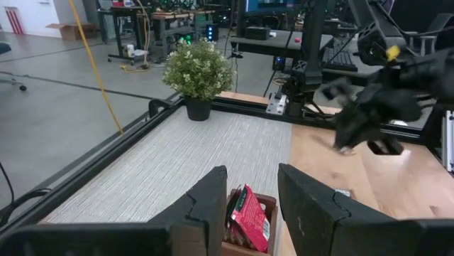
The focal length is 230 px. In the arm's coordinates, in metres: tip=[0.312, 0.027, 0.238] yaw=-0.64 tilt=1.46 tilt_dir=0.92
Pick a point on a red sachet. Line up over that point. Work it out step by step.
Red sachet: pixel (250, 217)
Spot straight below the gripper: below the image
Error right in the image ≈ 0.026 m
Error up in the image ≈ 0.116 m
Image right, in the arm's axes = (cos(yaw), sin(yaw)) = (cos(-0.64), sin(-0.64)) = (0.802, -0.597)
Image up, in the arm's axes = (-sin(yaw), cos(yaw)) = (0.597, 0.802)
Move = error right × image right + error up × image up = 0.026 × (0.802, -0.597) + 0.116 × (0.597, 0.802) = (0.090, 0.078) m
Target = tip + move = (0.312, 0.027) + (0.090, 0.078) = (0.402, 0.105) m
Length of the move = √(0.090² + 0.078²) = 0.119 m
Lined up already (within 0.02 m)? 0.119 ≥ 0.02, so no
